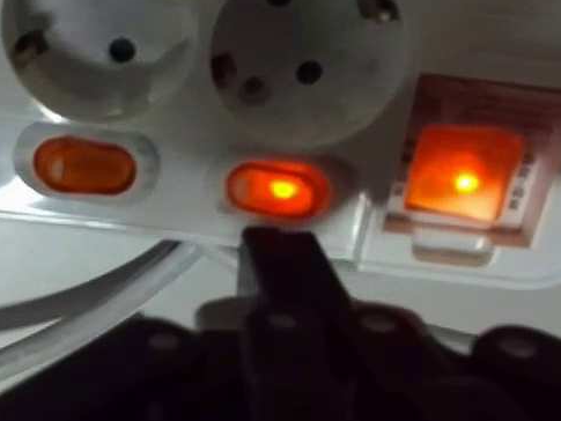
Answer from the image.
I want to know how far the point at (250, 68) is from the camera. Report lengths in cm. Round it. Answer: 19
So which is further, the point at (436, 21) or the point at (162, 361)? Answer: point at (436, 21)
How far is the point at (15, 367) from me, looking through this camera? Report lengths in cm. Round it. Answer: 24
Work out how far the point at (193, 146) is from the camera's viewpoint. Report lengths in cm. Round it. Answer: 18
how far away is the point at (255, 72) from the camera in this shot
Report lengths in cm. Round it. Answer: 19
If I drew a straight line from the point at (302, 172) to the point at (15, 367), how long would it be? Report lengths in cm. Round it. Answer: 11
